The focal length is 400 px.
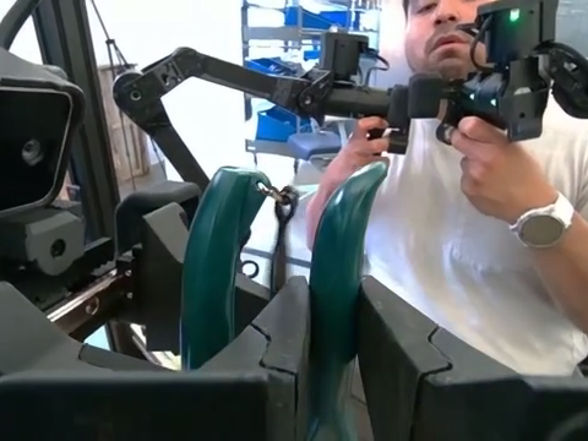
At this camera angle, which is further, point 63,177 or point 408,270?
point 408,270

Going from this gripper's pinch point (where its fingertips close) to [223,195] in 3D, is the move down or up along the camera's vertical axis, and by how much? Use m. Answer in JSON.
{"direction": "up", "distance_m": 0.026}

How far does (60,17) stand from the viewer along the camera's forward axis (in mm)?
372

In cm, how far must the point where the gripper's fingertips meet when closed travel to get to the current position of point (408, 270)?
61.8

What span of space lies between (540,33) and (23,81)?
1.173 ft

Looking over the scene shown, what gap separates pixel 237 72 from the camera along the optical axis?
1.942 ft

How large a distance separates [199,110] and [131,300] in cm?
375.7

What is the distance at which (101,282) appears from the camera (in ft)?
0.511

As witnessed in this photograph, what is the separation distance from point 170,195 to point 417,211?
1.777ft

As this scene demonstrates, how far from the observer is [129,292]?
0.166 m

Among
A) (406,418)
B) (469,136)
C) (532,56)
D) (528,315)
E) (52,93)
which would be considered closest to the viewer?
(406,418)

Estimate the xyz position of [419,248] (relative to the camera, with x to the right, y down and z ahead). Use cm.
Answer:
(21.3, 4.7, 67.4)

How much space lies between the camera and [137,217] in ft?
0.601

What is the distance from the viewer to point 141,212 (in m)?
0.183

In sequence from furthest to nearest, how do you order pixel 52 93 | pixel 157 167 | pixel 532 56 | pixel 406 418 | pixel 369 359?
pixel 157 167 > pixel 532 56 > pixel 52 93 > pixel 369 359 > pixel 406 418

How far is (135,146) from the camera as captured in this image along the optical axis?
345.1 cm

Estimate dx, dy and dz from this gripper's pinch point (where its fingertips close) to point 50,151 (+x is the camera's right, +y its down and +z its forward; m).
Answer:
(-0.096, -0.045, 0.029)

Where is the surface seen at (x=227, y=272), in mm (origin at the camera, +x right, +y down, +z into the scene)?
(-17, 13, 100)

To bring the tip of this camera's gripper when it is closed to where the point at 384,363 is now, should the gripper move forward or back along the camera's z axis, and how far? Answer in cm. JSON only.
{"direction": "back", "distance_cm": 3.4}

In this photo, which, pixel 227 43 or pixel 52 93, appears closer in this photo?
pixel 52 93

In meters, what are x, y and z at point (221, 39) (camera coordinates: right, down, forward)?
(-0.688, -1.699, 3.730)

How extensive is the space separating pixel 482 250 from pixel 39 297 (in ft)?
2.049

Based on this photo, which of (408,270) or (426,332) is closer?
(426,332)

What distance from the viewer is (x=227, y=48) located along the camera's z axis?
3768 millimetres

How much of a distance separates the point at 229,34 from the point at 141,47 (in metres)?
0.823

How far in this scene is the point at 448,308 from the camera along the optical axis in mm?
672
